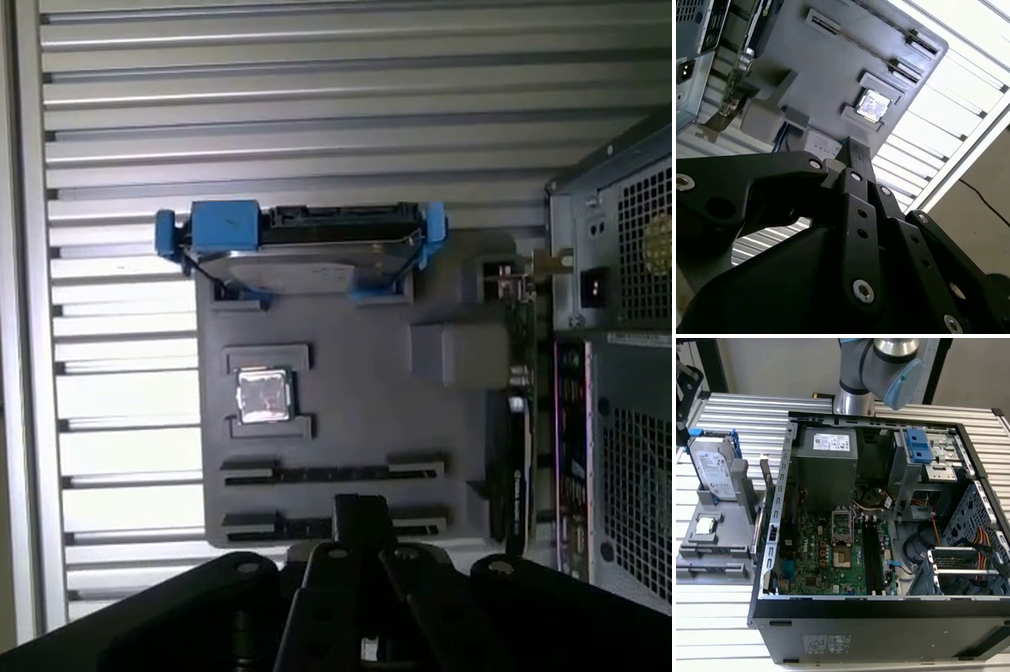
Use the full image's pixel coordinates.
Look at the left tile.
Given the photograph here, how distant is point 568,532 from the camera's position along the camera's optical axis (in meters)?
0.36

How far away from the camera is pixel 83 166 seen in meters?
0.37

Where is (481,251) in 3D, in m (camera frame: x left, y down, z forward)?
(-0.098, -0.058, 0.380)

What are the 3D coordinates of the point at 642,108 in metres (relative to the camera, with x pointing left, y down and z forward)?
(-0.211, -0.156, 0.384)

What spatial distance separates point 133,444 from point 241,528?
0.10 meters

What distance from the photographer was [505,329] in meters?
0.24

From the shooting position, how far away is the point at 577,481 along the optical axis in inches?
13.56

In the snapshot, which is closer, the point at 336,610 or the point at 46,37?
the point at 336,610

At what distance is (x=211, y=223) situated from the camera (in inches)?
8.59

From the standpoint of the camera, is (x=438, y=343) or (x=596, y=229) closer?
(x=438, y=343)

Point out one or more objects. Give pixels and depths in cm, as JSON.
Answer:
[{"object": "computer case", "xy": [657, 420], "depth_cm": 26.5}, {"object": "grey parts holder", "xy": [342, 428], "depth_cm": 37.2}]

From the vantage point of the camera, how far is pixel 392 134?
0.38 m

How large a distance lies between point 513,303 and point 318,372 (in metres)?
0.13

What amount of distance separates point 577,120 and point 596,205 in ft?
0.26

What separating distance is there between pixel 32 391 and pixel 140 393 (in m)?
0.07

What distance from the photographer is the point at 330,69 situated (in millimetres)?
378

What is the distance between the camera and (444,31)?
380mm
